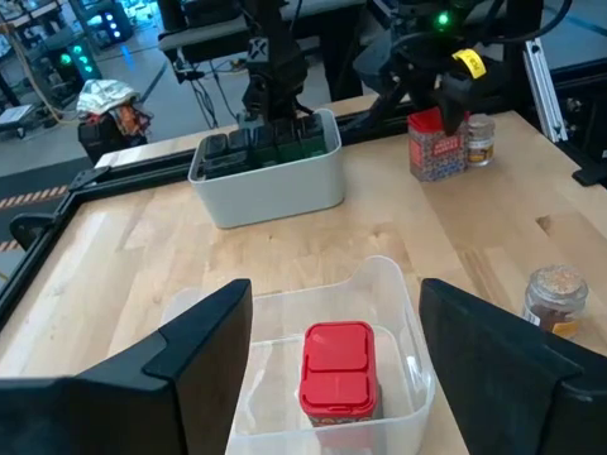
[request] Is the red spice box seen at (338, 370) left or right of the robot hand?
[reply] Right
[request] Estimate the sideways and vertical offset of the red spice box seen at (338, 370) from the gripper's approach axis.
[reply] Right 1.7 cm, down 11.6 cm
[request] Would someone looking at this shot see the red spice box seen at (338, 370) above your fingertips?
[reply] No
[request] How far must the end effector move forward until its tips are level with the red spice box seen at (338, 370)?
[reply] 11.8 cm
